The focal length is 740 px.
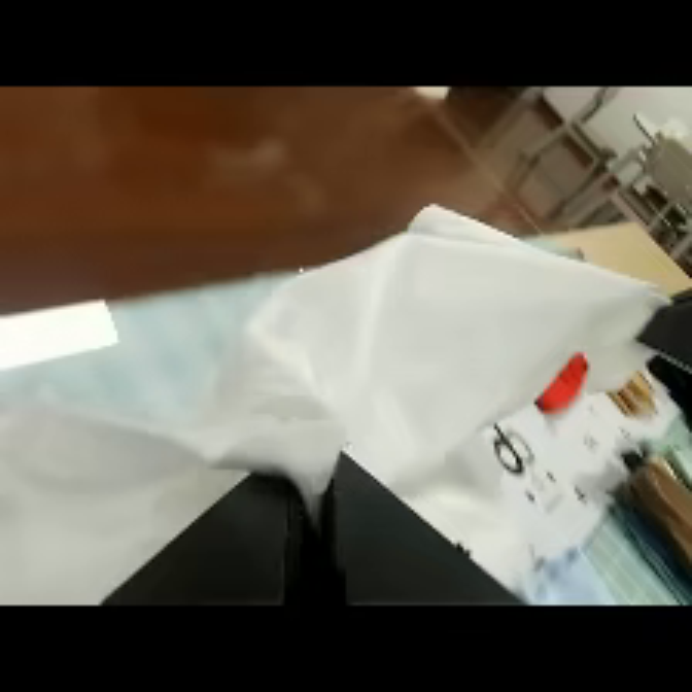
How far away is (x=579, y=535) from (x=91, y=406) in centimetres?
72.3

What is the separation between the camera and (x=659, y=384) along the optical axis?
66.16 inches

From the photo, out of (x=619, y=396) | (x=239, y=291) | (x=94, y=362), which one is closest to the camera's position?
(x=94, y=362)

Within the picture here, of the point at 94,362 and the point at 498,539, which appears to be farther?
the point at 498,539

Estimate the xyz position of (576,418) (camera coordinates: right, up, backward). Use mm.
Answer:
(443, -106, -1296)

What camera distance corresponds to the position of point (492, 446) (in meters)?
1.060

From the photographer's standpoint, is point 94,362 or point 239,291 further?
point 239,291

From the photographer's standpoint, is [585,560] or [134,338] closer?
[134,338]

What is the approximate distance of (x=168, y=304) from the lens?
0.803 metres

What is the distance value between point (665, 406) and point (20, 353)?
1.413m

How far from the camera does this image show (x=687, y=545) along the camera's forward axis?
1140 mm

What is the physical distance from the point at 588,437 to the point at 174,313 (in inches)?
31.64

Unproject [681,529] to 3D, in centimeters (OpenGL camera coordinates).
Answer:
(55.1, -26.5, -114.1)

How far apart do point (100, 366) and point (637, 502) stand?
0.899m

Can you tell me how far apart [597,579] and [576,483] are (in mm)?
176

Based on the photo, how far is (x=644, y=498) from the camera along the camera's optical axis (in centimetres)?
117.6

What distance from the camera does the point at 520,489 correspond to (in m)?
1.032

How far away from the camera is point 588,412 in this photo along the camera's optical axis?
52.92 inches

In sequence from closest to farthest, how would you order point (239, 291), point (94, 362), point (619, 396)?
point (94, 362)
point (239, 291)
point (619, 396)

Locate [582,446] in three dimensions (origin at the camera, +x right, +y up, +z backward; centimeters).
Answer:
(43.4, -14.8, -124.0)

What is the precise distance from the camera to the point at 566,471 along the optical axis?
3.781 feet

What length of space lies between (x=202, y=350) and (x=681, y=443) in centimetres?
116.2

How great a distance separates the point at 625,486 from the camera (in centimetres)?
124.1
